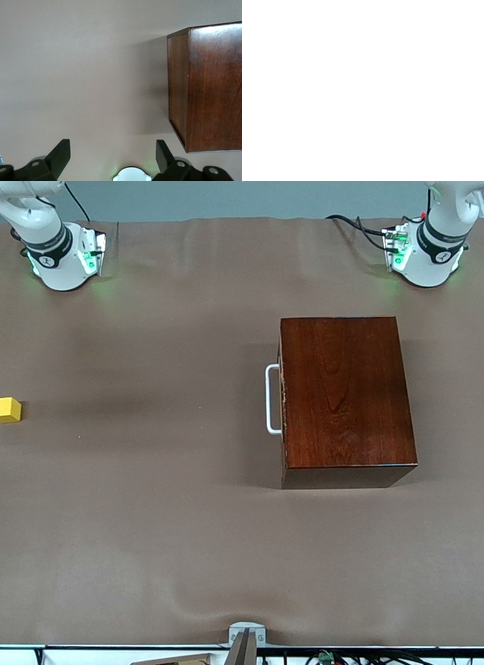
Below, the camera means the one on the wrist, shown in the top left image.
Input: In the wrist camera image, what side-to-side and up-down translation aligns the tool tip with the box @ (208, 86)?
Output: right: 0.228m / up: 0.057m
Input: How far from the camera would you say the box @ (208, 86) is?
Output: 0.369m
